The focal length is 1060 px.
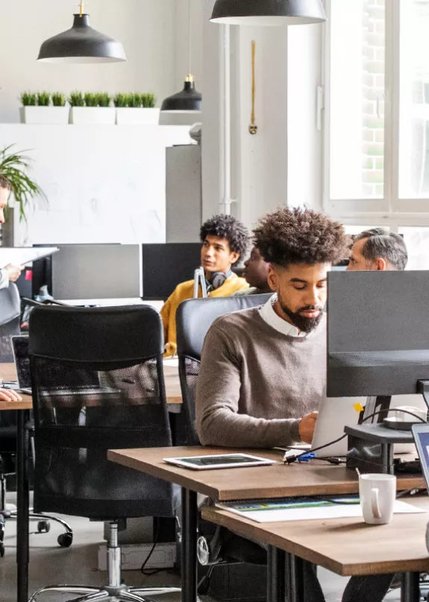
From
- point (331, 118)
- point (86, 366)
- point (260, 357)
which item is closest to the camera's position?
point (260, 357)

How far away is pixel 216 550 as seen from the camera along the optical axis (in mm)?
2586

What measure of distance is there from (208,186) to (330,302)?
14.8ft

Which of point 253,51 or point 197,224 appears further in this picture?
point 197,224

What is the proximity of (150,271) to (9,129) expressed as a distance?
449cm

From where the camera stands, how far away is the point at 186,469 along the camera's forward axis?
2240 mm

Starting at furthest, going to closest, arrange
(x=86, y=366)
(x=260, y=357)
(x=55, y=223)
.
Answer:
(x=55, y=223) > (x=86, y=366) > (x=260, y=357)

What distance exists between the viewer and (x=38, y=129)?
982cm

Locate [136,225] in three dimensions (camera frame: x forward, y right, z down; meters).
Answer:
(10.20, -0.76, -0.73)

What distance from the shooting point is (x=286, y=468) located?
2.27 meters

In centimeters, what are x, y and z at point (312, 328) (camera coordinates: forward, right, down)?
(273, 25, 7)

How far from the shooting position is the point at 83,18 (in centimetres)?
639

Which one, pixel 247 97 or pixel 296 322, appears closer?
pixel 296 322

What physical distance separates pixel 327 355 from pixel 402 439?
225 millimetres

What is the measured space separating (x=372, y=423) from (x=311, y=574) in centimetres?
34

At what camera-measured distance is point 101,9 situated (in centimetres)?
1142

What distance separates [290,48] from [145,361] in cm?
279

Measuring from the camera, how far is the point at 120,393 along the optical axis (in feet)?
10.5

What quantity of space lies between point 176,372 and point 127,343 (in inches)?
34.1

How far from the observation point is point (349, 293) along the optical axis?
83.9 inches

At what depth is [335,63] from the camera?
5477mm

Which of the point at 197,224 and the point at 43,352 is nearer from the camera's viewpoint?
the point at 43,352

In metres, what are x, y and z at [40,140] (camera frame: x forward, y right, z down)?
(9.84, -1.62, -1.50)
